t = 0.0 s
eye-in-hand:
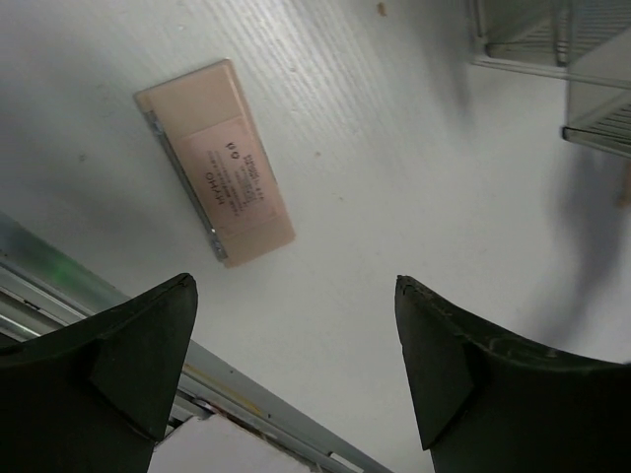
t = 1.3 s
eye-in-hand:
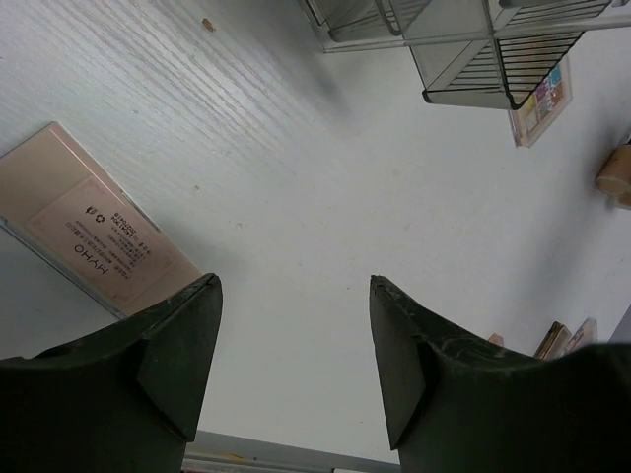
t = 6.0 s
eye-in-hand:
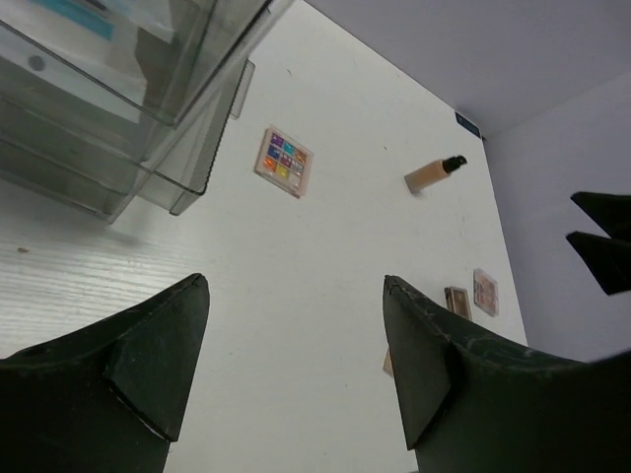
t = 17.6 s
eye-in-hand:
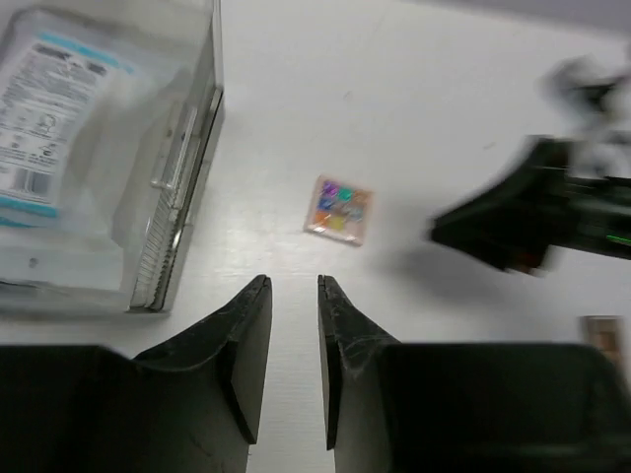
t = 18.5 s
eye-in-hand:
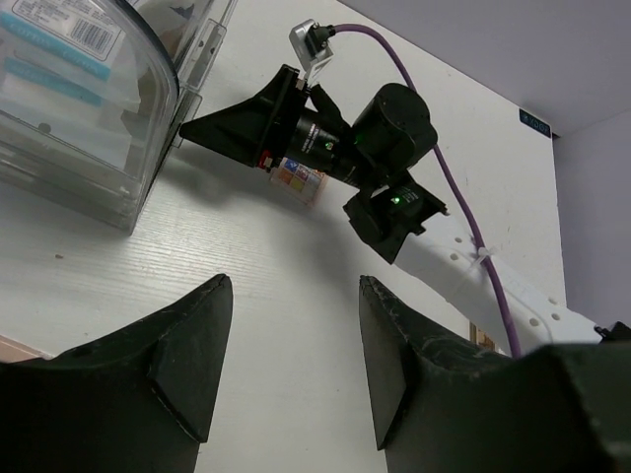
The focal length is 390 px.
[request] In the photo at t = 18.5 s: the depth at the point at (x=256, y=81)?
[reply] 52.2 centimetres.
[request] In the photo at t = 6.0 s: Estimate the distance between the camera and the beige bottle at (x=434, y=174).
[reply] 63.2 centimetres.
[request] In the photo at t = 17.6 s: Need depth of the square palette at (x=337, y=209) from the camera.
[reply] 46.7 centimetres.
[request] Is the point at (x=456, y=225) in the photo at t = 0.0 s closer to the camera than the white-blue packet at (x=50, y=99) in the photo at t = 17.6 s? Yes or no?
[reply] No.
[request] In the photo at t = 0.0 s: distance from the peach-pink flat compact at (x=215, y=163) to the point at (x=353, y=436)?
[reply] 30.6 centimetres.
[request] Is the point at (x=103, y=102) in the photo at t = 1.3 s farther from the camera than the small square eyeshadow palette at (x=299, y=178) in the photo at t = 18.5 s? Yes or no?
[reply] No.
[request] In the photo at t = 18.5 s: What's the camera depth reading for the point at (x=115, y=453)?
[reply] 6.7 centimetres.
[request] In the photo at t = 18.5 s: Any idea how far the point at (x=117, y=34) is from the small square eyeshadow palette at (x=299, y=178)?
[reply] 29.8 centimetres.
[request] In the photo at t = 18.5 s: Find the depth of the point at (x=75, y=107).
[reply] 27.3 centimetres.
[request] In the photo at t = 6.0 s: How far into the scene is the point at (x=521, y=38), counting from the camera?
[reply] 71.3 centimetres.
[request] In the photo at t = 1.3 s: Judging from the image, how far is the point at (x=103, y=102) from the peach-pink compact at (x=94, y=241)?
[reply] 6.4 centimetres.
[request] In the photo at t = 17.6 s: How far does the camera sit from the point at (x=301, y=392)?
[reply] 42.1 centimetres.
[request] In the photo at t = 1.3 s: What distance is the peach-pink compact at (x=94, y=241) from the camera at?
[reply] 18.0 centimetres.
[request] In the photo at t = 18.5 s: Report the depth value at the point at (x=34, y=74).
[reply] 25.8 centimetres.
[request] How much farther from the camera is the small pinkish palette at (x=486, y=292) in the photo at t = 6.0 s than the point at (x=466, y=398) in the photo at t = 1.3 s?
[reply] 67.2 centimetres.
